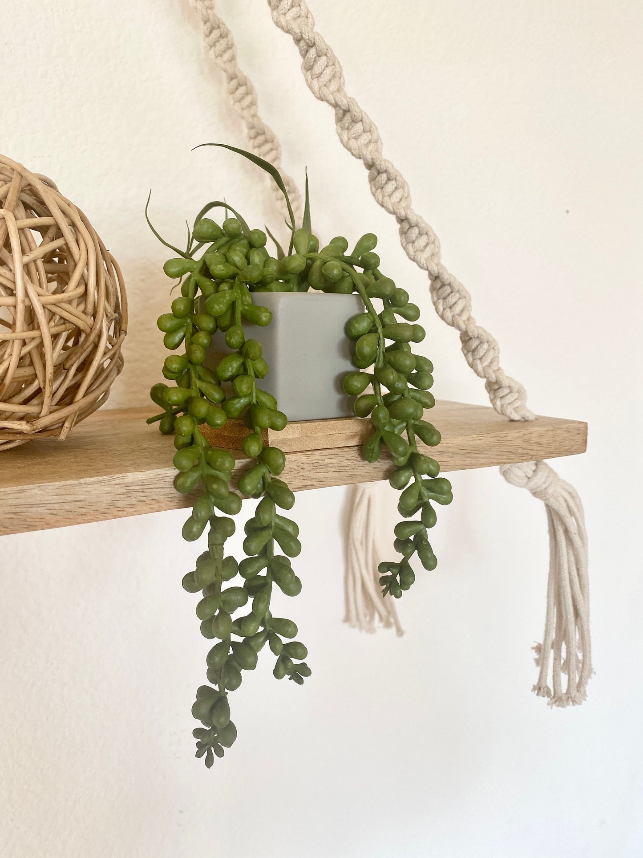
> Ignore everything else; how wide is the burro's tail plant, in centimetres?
~13 cm
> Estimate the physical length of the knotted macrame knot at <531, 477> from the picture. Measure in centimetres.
~4 cm
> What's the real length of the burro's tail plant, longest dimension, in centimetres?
~28 cm
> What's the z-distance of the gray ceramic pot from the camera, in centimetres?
~47 cm
